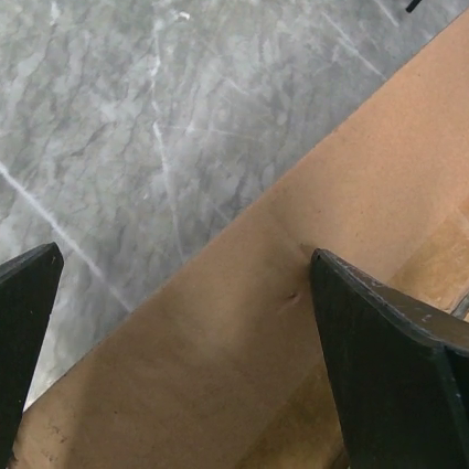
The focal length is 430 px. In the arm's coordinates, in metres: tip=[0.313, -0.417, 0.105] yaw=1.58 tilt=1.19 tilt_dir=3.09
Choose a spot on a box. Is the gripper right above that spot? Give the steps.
Box: at (422, 190)
Spot straight below the gripper: (181, 258)
Gap right in the picture ≈ 0.089 m
Gap up in the picture ≈ 0.026 m
Picture right, in the arm's axes = (cos(yaw), sin(yaw)) = (cos(1.58), sin(1.58)) = (-0.009, 1.000)
Picture up, in the arm's axes = (-sin(yaw), cos(yaw)) = (-1.000, -0.009)
Move = gap right × picture right + gap up × picture up = 0.089 × (-0.009, 1.000) + 0.026 × (-1.000, -0.009) = (-0.027, 0.089) m
New position = tip + move = (0.313, -0.417) + (-0.027, 0.089) = (0.286, -0.328) m
Length of the move = √((-0.027)² + 0.089²) = 0.093 m
Lined up (within 0.02 m)? 0.093 ≥ 0.02, so no
